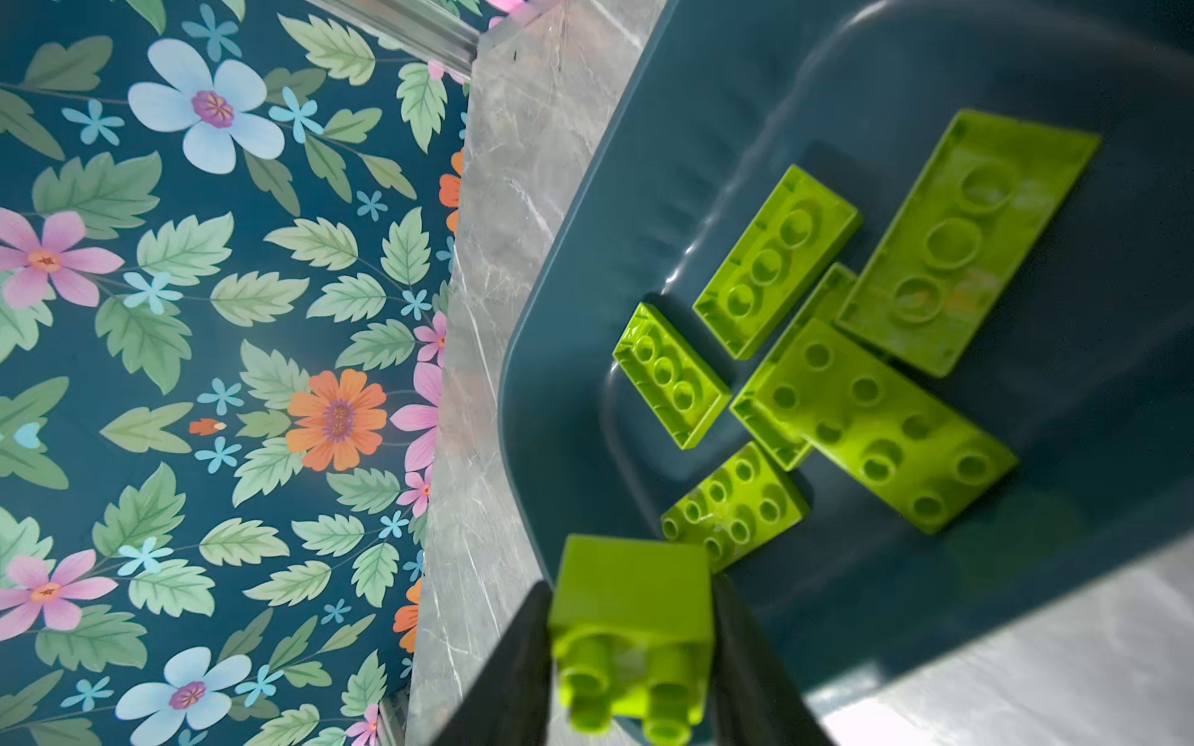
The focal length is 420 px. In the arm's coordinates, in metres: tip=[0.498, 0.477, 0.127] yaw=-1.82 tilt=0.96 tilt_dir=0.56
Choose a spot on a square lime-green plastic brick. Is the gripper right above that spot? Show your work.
Square lime-green plastic brick: at (633, 620)
Where the gripper would land: (792, 527)
Gap right in the picture ≈ 0.014 m (as if seen from straight overhead; perspective puts the point's pixel left of the landing spot)
Gap up in the picture ≈ 0.002 m
Picture right, in the arm's axes = (cos(yaw), sin(yaw)) = (cos(-1.82), sin(-1.82)) = (-0.247, -0.969)
Picture up, in the arm's axes = (-sin(yaw), cos(yaw)) = (0.969, -0.247)
Move = gap right * picture right + gap up * picture up = 0.014 * (-0.247, -0.969) + 0.002 * (0.969, -0.247) = (-0.002, -0.014) m
New position = tip + move = (0.498, 0.477) + (-0.002, -0.014) = (0.496, 0.463) m
Length of the move = sqrt((-0.002)^2 + (-0.014)^2) = 0.014 m
Lined up (within 0.02 m)? 0.014 < 0.02, so yes
